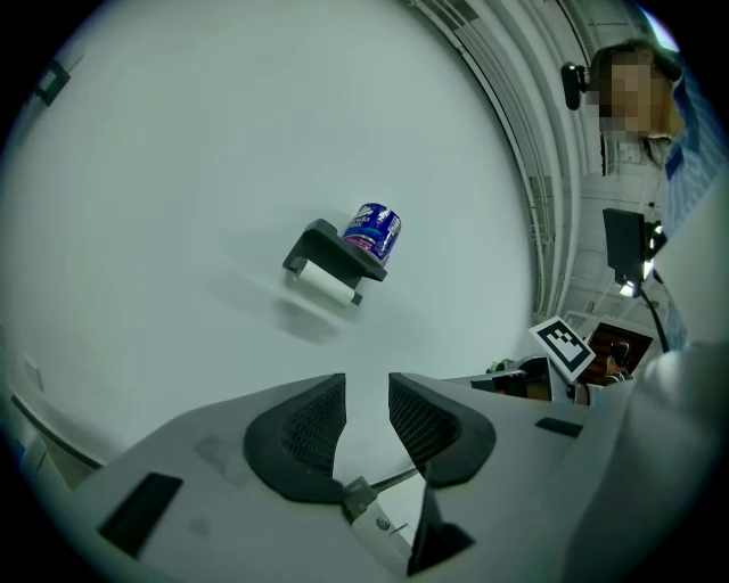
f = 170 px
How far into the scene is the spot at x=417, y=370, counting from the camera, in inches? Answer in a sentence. The spot at x=417, y=370 sits 25.0 in from the camera.
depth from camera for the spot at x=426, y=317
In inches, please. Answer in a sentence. Relative to the camera, the spot at x=426, y=317 sits at a depth of 23.3 in.
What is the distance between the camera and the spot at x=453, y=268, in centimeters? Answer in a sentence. Looking through the camera, the spot at x=453, y=268 is about 63.0 cm away.
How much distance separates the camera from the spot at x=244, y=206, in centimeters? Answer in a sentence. In this image, the depth of the spot at x=244, y=206 is roughly 25.5 cm.
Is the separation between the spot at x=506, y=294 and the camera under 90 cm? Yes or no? no
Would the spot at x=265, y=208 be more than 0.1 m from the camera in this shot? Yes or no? yes
